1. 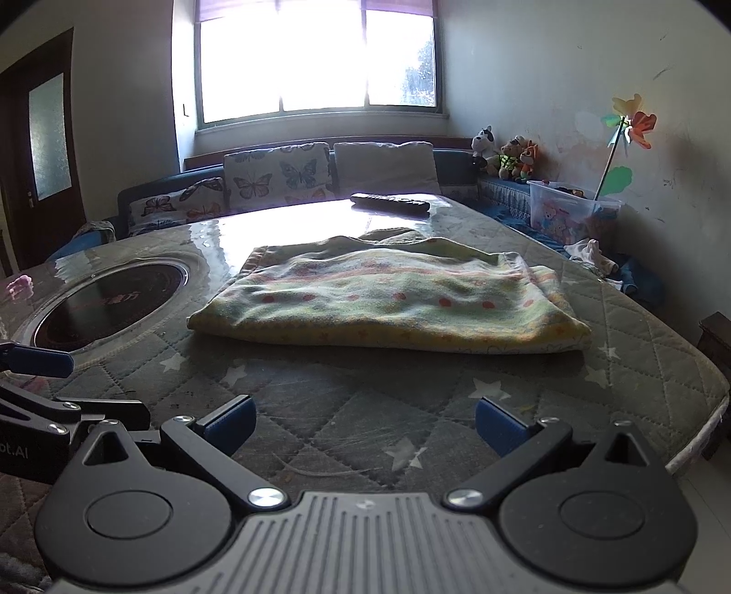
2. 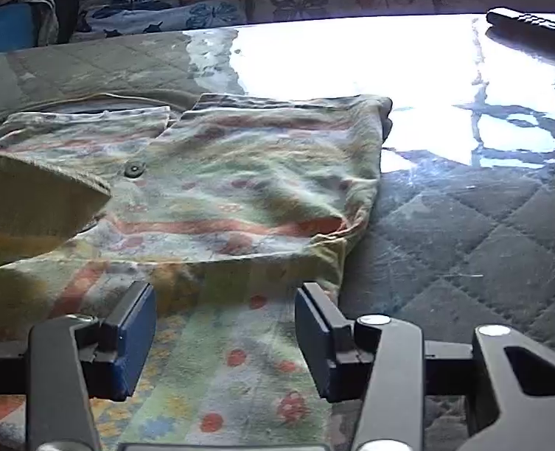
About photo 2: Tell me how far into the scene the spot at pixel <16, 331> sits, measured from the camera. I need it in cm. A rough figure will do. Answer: Maybe 22 cm.
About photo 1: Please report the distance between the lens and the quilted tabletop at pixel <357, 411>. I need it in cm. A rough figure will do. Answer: Roughly 19 cm.
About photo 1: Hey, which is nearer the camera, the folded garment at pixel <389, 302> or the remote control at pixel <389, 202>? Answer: The folded garment is closer to the camera.
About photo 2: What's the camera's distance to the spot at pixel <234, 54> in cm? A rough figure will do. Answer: It's 55 cm away.
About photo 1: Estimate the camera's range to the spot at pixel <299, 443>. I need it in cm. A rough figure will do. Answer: 17 cm.
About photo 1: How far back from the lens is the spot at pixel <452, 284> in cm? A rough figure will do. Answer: Estimated at 27 cm.
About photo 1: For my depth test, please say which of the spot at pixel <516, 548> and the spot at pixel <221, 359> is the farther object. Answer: It's the spot at pixel <221, 359>.
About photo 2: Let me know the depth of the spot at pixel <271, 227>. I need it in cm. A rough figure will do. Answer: Its depth is about 30 cm.
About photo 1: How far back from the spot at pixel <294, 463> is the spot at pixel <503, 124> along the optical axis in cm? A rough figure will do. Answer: It's 172 cm deeper.
